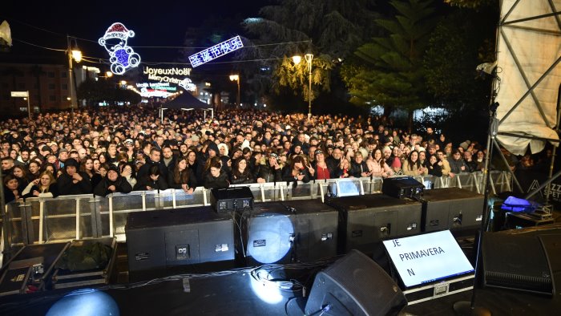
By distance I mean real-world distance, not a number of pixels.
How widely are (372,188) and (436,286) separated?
450cm

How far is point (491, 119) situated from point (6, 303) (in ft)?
17.3

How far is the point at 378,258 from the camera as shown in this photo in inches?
142

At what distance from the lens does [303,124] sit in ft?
57.8

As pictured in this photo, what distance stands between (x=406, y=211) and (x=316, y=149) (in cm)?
435

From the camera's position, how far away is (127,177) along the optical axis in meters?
7.09

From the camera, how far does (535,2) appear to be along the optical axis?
21.2ft

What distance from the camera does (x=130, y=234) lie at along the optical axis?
12.5ft

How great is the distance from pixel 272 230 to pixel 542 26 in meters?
6.26

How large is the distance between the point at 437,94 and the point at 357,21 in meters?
13.7

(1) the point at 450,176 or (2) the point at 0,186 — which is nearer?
(2) the point at 0,186

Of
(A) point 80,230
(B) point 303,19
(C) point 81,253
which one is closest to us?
(C) point 81,253

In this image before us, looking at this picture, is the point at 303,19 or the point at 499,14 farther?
the point at 303,19

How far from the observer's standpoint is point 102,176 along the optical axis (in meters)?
7.31

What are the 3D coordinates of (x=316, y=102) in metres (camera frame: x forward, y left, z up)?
(30.88, -3.07, 4.68)

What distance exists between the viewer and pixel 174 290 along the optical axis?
11.3 feet

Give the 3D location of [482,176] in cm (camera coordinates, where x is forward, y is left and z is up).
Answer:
(917, -505, -45)

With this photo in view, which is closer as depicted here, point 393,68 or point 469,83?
point 469,83

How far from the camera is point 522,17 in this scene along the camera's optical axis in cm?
643

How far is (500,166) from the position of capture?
496 inches

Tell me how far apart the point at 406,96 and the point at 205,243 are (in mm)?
15185

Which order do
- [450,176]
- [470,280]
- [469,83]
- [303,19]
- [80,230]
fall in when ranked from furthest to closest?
[303,19], [469,83], [450,176], [80,230], [470,280]

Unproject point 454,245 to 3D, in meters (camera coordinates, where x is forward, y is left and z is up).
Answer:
(3.77, -1.79, -0.90)
